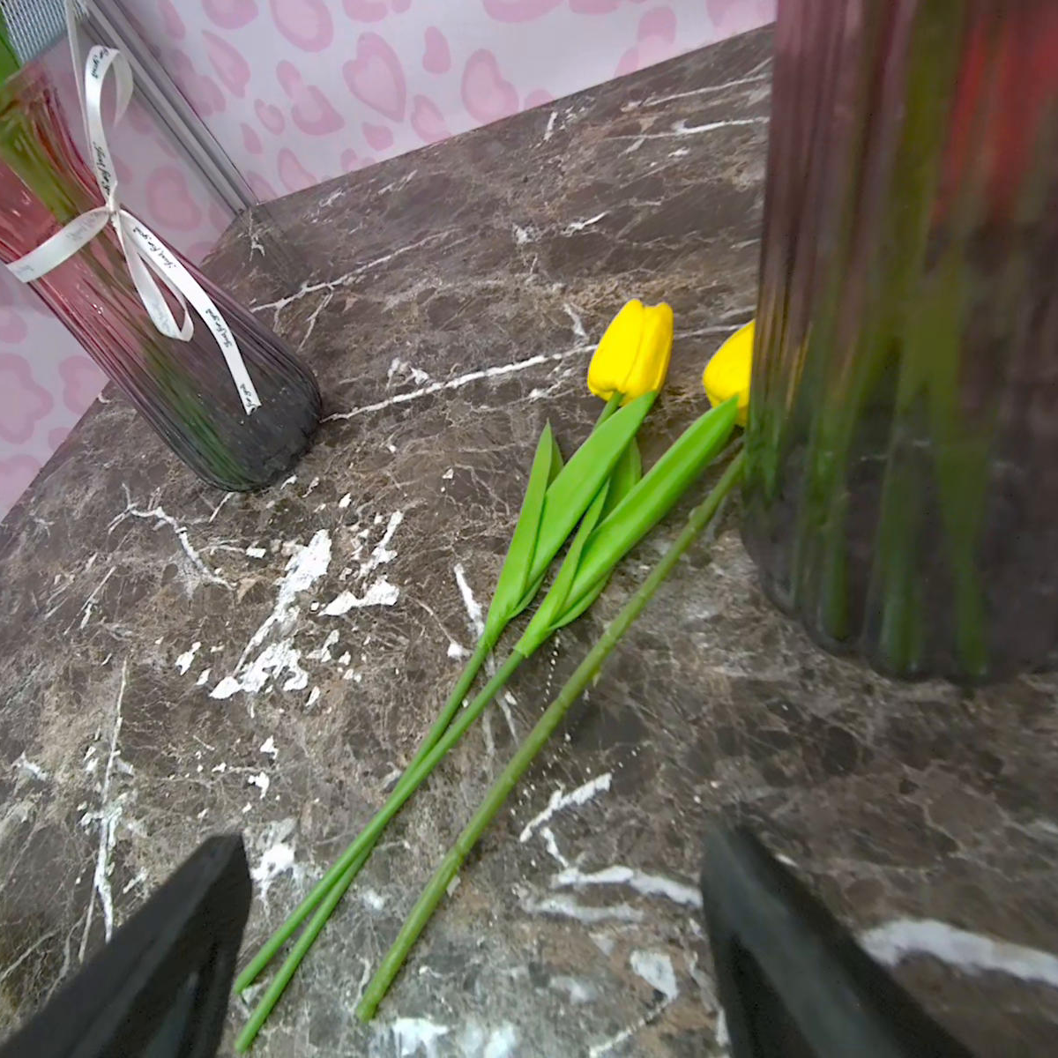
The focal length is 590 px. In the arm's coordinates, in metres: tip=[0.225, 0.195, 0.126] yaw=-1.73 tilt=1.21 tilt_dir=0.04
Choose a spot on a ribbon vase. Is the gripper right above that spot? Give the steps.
Ribbon vase: pixel (3, 185)
Spot straight below the gripper: (651, 957)
Offset right in the image ≈ -0.193 m
Offset up in the image ≈ 0.261 m
Image right, in the arm's axes = (cos(yaw), sin(yaw)) = (cos(-1.73), sin(-1.73)) = (-0.159, -0.987)
Image up, in the arm's axes = (-sin(yaw), cos(yaw)) = (0.987, -0.159)
Move = offset right · image right + offset up · image up = -0.193 · (-0.159, -0.987) + 0.261 · (0.987, -0.159) = (0.288, 0.149) m
Target = tip + move = (0.225, 0.195) + (0.288, 0.149) = (0.513, 0.344) m
Distance to move = √(0.288² + 0.149²) = 0.324 m
Lined up (within 0.02 m)? 0.324 ≥ 0.02, so no
